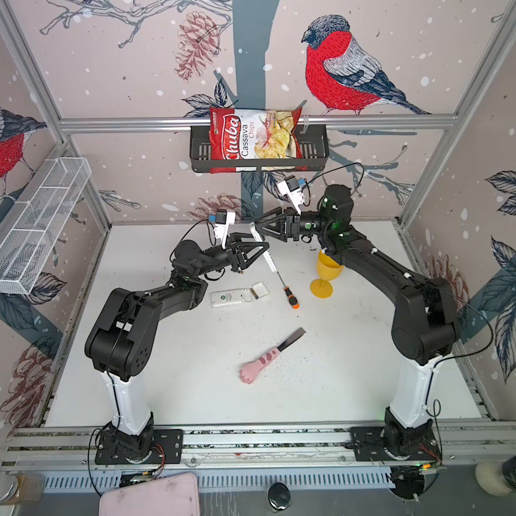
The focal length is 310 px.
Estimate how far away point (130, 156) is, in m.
1.068
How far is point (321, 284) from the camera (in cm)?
102.1
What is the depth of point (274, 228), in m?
0.809
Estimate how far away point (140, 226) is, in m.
1.238
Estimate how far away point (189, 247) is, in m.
0.697
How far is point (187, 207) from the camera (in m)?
1.237
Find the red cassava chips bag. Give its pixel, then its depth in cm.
(241, 140), 88.8 cm
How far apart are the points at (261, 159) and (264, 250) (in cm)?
30.3
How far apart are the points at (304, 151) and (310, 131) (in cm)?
6.0
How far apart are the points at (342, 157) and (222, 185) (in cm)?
43.3
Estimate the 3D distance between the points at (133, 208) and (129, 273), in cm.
28.7
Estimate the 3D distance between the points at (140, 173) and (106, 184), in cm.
13.6
